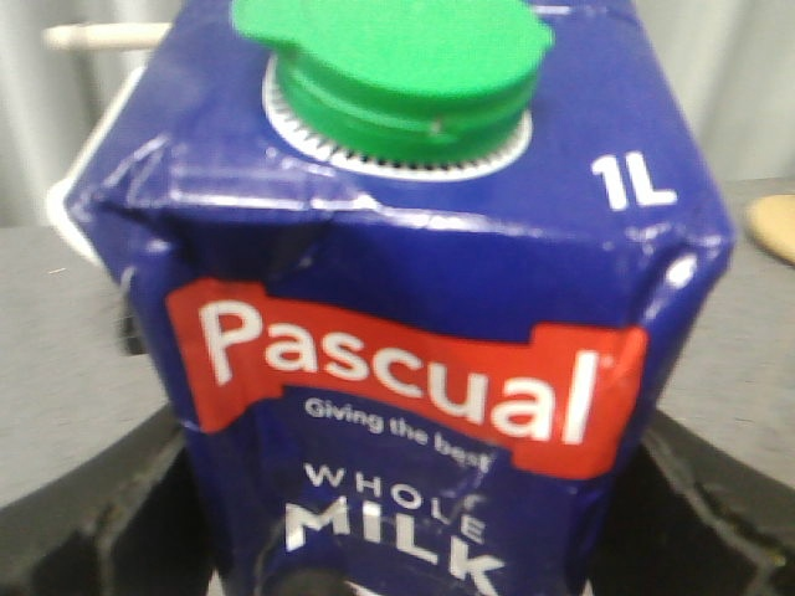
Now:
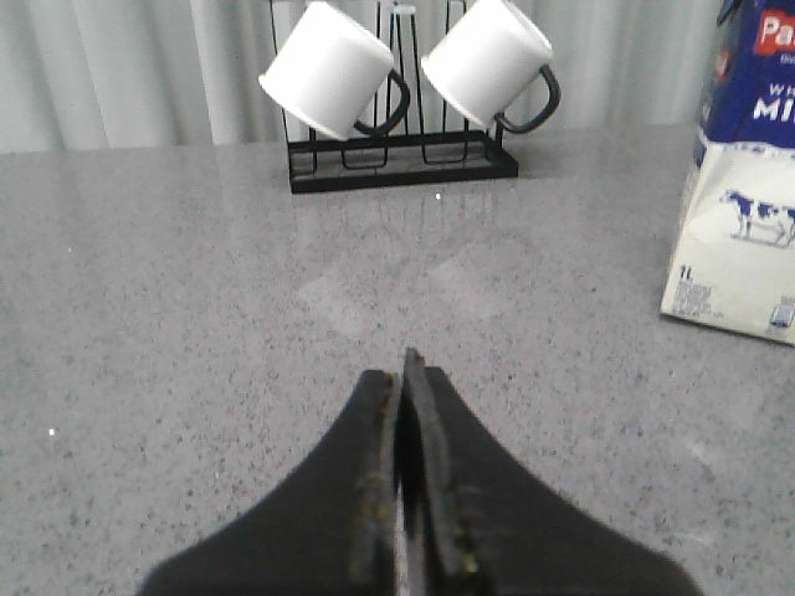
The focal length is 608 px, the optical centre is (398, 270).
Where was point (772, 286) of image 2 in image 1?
out of view
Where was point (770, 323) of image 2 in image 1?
out of view
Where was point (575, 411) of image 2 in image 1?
out of view
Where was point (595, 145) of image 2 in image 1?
hidden
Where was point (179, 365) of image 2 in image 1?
out of view
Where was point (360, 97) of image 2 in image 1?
hidden
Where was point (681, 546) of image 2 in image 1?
out of view
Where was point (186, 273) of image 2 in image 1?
out of view
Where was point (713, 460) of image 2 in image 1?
out of view
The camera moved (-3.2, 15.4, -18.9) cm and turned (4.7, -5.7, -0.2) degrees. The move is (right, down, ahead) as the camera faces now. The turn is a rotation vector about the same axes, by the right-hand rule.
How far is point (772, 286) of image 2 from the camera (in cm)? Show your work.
Same point in image 1: out of view, so can't triangulate
Depth ≈ 34.0 cm
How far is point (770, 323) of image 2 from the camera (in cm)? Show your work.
Same point in image 1: out of view, so can't triangulate
Depth ≈ 35.0 cm
